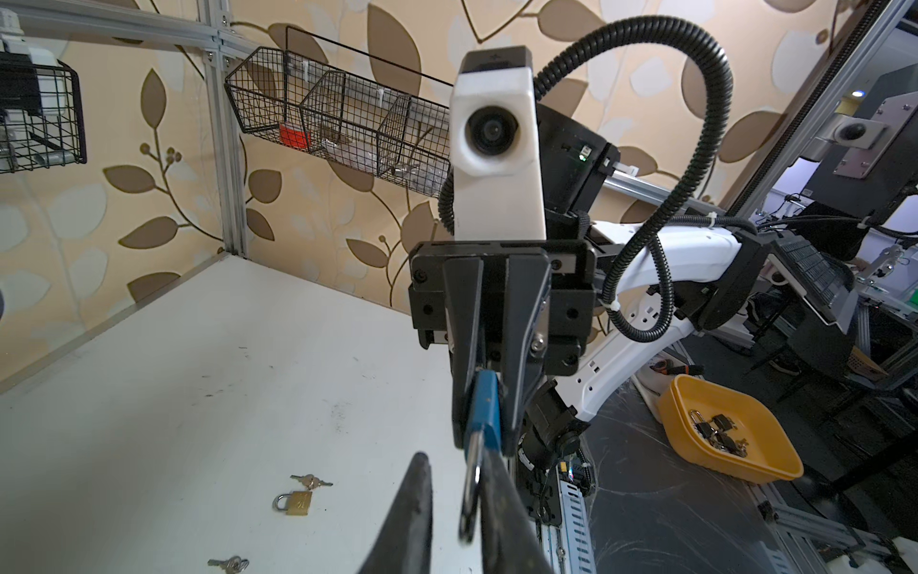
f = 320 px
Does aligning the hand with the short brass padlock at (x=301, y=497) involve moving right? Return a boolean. False
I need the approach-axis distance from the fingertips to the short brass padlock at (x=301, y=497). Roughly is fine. It's 20 cm.
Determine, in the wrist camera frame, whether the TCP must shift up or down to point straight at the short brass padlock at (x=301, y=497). Move down in the image.
